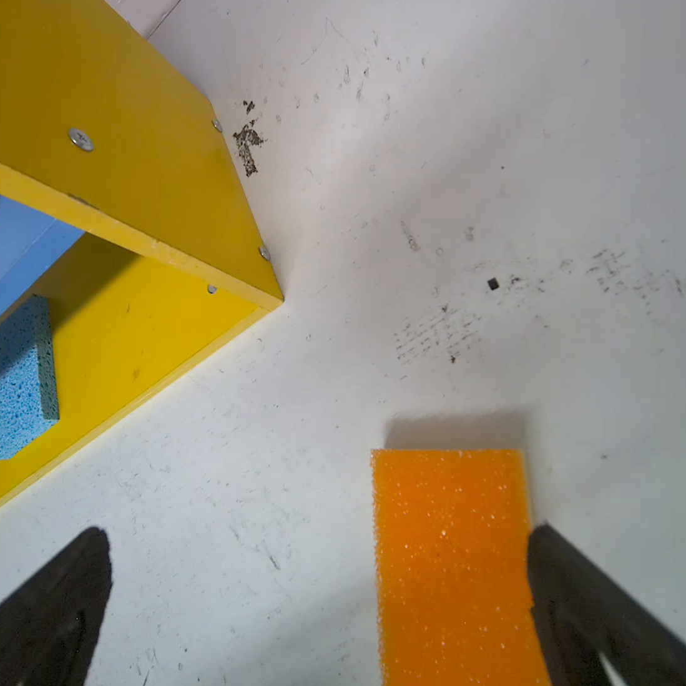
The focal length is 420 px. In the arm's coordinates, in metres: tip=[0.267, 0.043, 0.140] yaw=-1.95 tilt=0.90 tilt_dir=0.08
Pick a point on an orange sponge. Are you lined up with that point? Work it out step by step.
Orange sponge: pixel (452, 562)
Where the gripper would land if lowered vertically: (442, 504)
Gap right in the picture ≈ 0.002 m
Gap up in the picture ≈ -0.022 m
Picture right, in the arm's axes = (cos(yaw), sin(yaw)) = (cos(-1.95), sin(-1.95)) = (-0.370, -0.929)
Picture up, in the arm's axes = (-sin(yaw), cos(yaw)) = (0.929, -0.370)
Move = gap right · picture right + gap up · picture up = 0.002 · (-0.370, -0.929) + (-0.022) · (0.929, -0.370) = (-0.021, 0.006) m
New position = tip + move = (0.267, 0.043) + (-0.021, 0.006) = (0.246, 0.049) m
Distance to move = √((-0.021)² + 0.006²) = 0.022 m
Lined up (within 0.02 m)? 0.022 ≥ 0.02, so no
